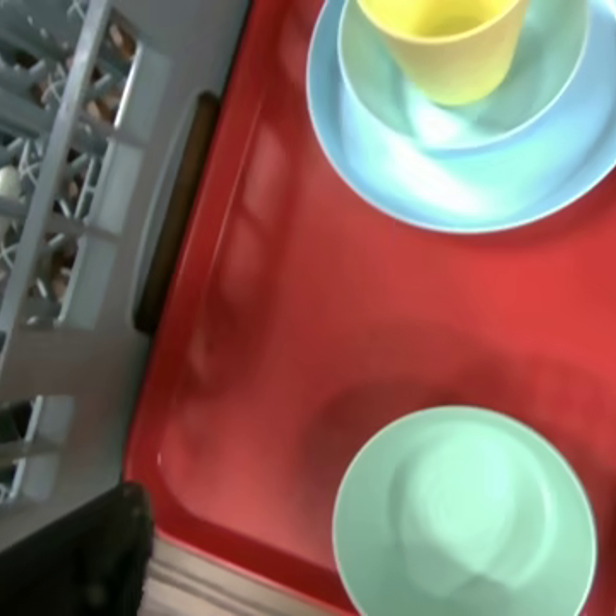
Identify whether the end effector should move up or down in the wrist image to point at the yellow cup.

up

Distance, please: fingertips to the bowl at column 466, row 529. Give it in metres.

~0.218m

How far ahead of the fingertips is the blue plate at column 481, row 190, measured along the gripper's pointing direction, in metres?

~0.228m

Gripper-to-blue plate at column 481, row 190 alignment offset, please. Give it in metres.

0.048m right, 0.003m up

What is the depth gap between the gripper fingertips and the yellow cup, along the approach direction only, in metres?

~0.211m

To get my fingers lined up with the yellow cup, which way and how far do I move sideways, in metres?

0.027m right

